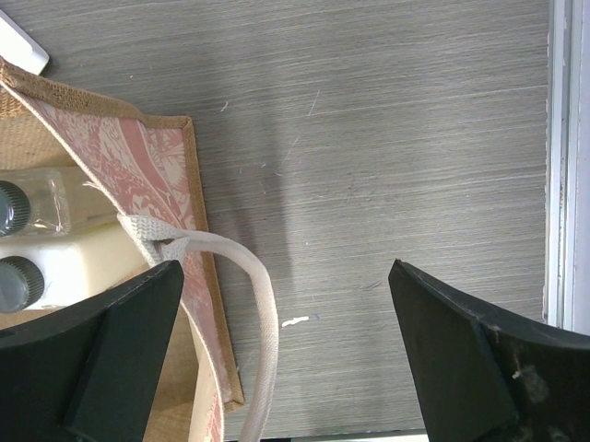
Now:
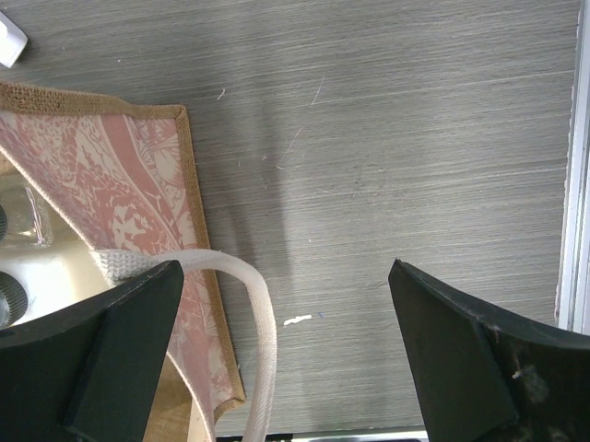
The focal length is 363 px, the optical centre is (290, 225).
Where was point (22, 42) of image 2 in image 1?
[44, 60]
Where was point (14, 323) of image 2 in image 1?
[28, 308]
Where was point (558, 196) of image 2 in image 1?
[539, 201]
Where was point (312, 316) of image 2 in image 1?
[309, 317]
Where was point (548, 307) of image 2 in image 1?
[535, 307]
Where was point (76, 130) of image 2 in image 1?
[99, 128]
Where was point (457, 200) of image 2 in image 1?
[445, 204]
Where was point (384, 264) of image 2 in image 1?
[378, 266]
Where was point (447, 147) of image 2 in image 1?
[434, 155]
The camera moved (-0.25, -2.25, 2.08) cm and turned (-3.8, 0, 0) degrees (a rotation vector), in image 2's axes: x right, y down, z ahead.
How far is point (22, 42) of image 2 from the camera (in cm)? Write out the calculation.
Same point in image 1: (44, 60)
Lens distortion: small
Corrected for the turn = (44, 60) rotated by (3.8, 0, 0) degrees = (36, 30)
Disparity in x = 36 - 22 = 14 px
Pixels from centre = 36 - 290 = -254 px
Depth = (focal length · move right - pixels from centre · move ahead) / disparity = (363 · (-0.25) - (-254) · 2.08) / 14 = (-90.75 - (-528.32)) / 14 = 437.57 / 14 = 31.3 cm
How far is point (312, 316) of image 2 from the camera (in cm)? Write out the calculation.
Same point in image 1: (309, 317)
Lens distortion: small
Corrected for the turn = (309, 317) rotated by (3.8, 0, 0) degrees = (309, 292)
Disparity in y = 292 - 316 = -24 px
Pixels from centre = 292 - 225 = 67 px
Depth = (focal length · move down - pixels from centre · move ahead) / disparity = (363 · (-2.25) - 67 · 2.08) / (-24) = (-816.75 - 139.36) / (-24) = -956.11 / (-24) = 39.8 cm
